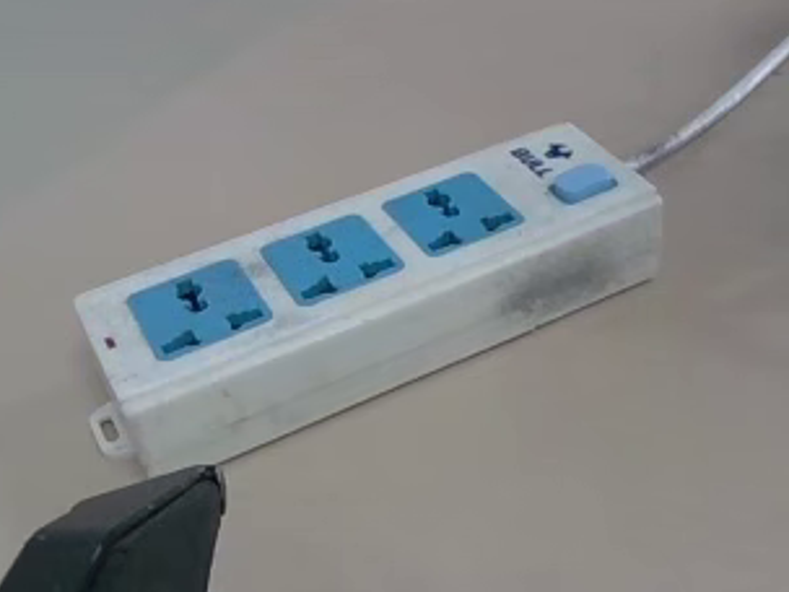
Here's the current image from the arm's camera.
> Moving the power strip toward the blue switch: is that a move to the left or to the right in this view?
right
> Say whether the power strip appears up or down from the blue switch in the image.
down
